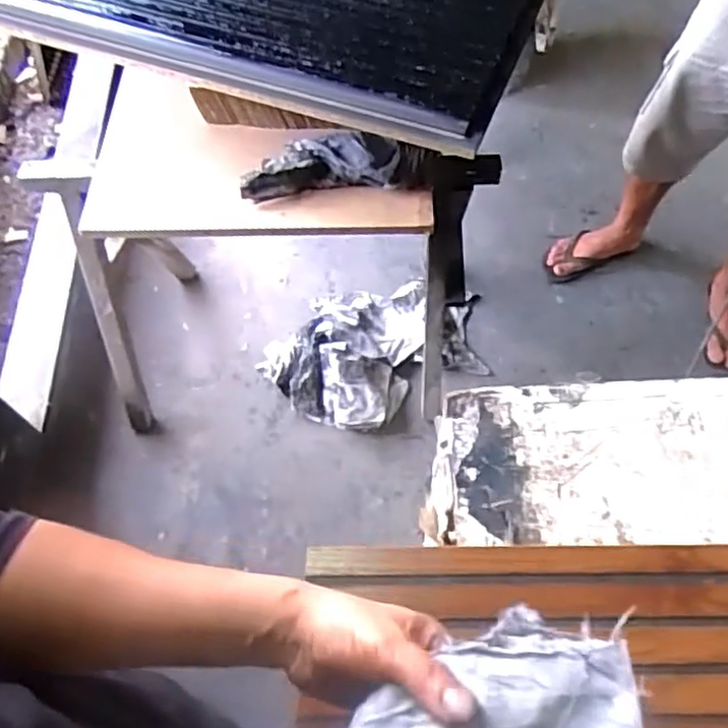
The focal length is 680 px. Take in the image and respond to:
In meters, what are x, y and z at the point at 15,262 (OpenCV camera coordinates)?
(-1.026, -0.302, 2.053)

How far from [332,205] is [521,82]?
4.707 feet

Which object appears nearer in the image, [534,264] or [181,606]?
[181,606]

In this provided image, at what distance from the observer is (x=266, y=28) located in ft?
3.222

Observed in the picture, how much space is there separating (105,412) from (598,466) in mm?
1205

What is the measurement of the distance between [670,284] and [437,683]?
5.218 feet

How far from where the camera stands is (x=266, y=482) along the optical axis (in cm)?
153.4

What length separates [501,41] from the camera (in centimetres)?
97.0

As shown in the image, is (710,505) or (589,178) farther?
(589,178)

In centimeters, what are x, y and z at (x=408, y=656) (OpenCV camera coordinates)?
(2.3, 14.8, 35.1)

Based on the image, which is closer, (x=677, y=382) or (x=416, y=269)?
(x=677, y=382)

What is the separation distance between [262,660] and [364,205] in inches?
30.74

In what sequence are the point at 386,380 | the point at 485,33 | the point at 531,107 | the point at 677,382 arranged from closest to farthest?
the point at 677,382 < the point at 485,33 < the point at 386,380 < the point at 531,107

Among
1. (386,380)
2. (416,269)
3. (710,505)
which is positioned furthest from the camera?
(416,269)

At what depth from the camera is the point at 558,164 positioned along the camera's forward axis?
1.873 meters

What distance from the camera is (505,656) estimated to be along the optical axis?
14.31 inches

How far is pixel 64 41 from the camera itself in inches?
40.27

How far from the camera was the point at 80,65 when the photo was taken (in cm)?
197.7

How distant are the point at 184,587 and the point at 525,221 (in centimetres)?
157.6

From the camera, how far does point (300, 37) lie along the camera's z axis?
97.2 cm

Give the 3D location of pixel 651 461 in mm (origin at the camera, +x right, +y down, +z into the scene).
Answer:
(255, 86, 590)

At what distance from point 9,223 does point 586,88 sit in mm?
1834

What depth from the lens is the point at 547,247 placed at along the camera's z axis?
1.759 m
